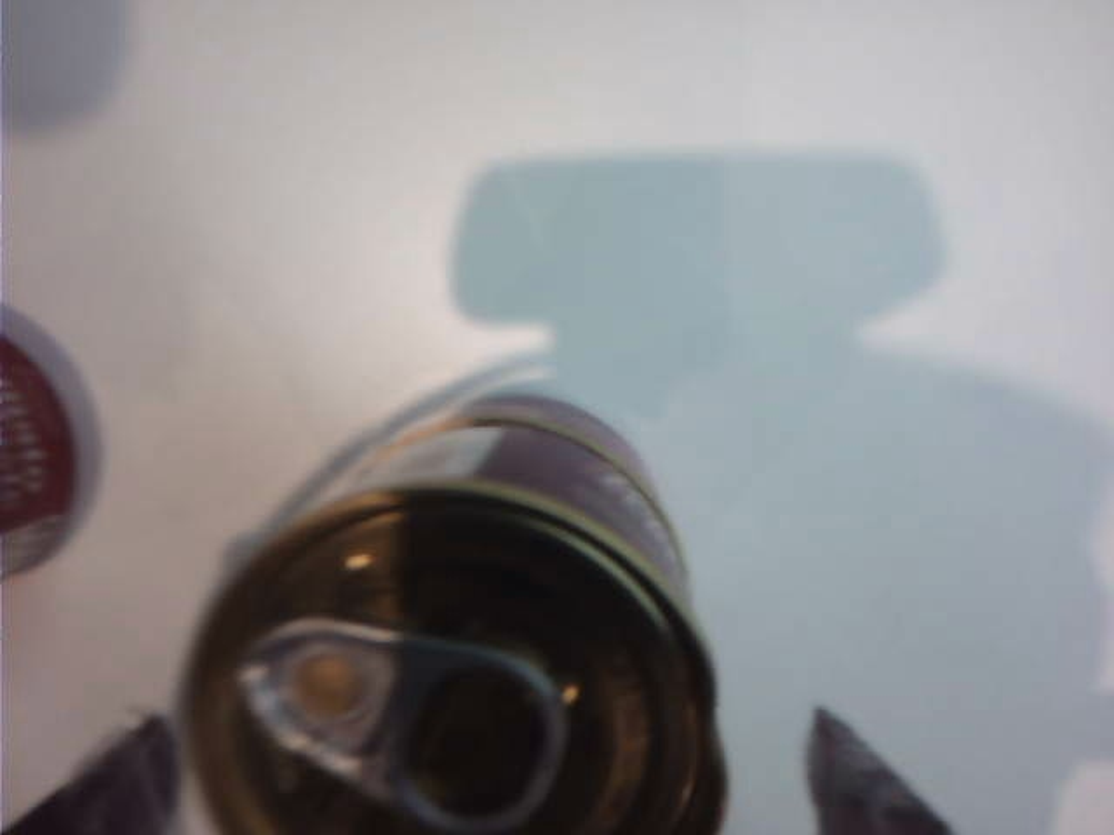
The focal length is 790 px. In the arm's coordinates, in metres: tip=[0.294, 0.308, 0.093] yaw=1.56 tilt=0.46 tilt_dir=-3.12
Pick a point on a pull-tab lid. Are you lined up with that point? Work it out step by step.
Pull-tab lid: at (392, 712)
Spot straight below the gripper: (493, 722)
Offset right in the image: about -0.009 m
Offset up in the image: about 0.008 m
Image right, in the arm's axes = (cos(yaw), sin(yaw)) = (cos(1.56), sin(1.56)) = (0.011, 1.000)
Image up, in the arm's axes = (-sin(yaw), cos(yaw)) = (-1.000, 0.011)
Move = offset right * image right + offset up * image up = -0.009 * (0.011, 1.000) + 0.008 * (-1.000, 0.011) = (-0.008, -0.009) m
Target = tip + move = (0.294, 0.308) + (-0.008, -0.009) = (0.286, 0.299) m
Distance to move = sqrt((-0.008)^2 + (-0.009)^2) = 0.012 m
Lined up (within 0.02 m)? 0.012 < 0.02, so yes
